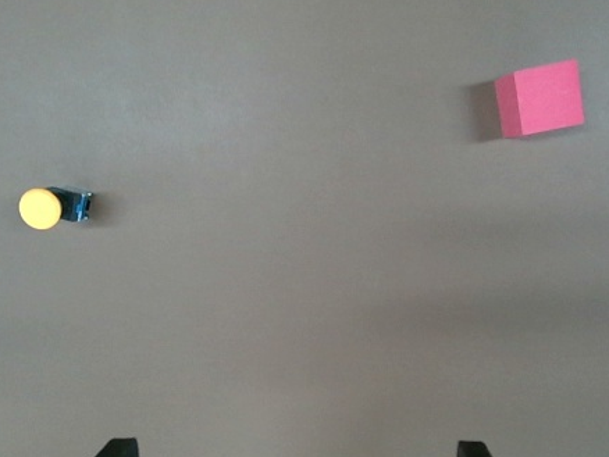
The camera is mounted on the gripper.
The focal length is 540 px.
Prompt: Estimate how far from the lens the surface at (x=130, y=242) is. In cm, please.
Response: ~60.1 centimeters

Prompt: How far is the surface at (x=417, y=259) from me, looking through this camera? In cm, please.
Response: ~58.6 centimeters

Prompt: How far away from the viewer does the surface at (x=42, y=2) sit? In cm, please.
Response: ~57.3 centimeters

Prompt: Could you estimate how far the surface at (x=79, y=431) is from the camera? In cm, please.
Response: ~63.3 centimeters

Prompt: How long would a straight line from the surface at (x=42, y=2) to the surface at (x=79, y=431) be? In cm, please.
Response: ~47.3 centimeters

